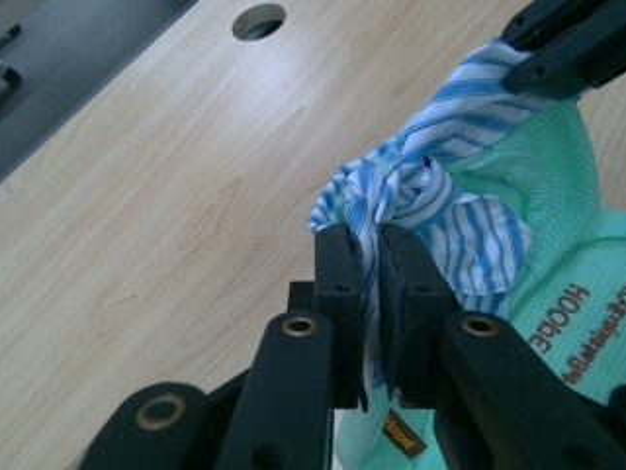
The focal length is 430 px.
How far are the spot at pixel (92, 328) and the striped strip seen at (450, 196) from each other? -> roughly 232 millimetres
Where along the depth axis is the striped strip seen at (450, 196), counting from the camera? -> roughly 121 millimetres
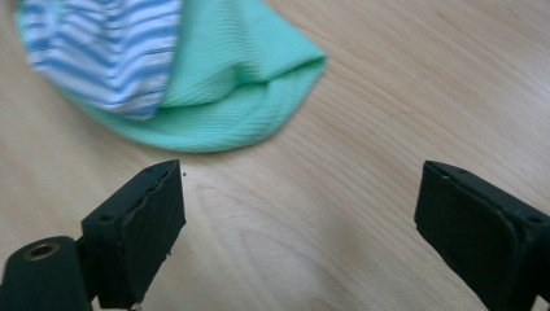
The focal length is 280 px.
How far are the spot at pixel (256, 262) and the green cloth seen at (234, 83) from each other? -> roughly 89 millimetres
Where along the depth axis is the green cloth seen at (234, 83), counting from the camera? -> roughly 149 millimetres
